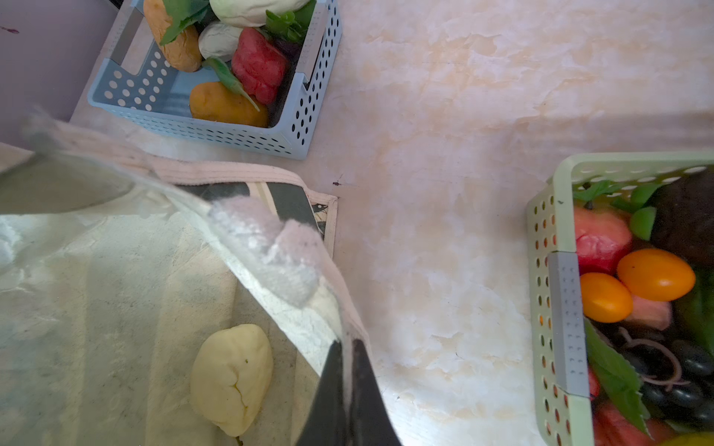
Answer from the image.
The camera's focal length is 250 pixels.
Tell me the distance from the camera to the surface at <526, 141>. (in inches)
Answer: 10.4 inches
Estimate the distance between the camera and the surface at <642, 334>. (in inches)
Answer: 6.7 inches
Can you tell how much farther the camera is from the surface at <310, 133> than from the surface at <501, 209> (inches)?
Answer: 2.2 inches
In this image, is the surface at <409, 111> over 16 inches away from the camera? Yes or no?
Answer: no
